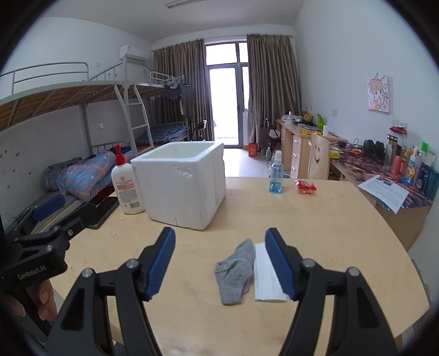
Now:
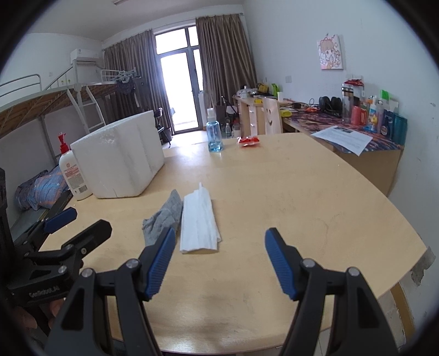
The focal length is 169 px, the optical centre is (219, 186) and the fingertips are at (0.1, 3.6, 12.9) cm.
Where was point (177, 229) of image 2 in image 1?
[250, 278]
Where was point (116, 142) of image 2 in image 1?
[193, 177]
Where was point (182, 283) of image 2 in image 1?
[255, 325]
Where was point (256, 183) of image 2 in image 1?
[316, 238]
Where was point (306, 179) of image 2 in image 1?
[355, 238]
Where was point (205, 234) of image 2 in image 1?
[279, 287]
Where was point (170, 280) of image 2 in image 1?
[244, 322]
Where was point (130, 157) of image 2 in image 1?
[204, 193]
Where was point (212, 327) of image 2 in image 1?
out of view
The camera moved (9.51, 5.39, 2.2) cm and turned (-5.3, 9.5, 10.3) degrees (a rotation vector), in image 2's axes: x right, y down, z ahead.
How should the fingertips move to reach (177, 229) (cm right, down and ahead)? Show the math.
Match in image 1: (250, 278)
Lens distortion: too large to triangulate
Depth by eye ≈ 24.0 cm
Right of the camera ≈ -6.3 cm
Down from the camera ≈ 6.5 cm
Offset = (right, down, depth) − fingertips = (-6.3, 6.5, 24.0) − (0.1, 3.6, 12.9) = (-6.4, 2.9, 11.1) cm
Is that point where the fingertips would close? no
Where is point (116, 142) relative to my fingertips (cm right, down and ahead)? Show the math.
Match in image 1: (193, 177)
Lens distortion: too large to triangulate
Depth by eye ≈ 26.8 cm
Right of the camera ≈ -19.6 cm
Down from the camera ≈ -8.4 cm
Offset = (right, down, depth) − fingertips = (-19.6, -8.4, 26.8) − (0.1, 3.6, 12.9) = (-19.7, -12.0, 13.9) cm
Is that point where the fingertips would close? no
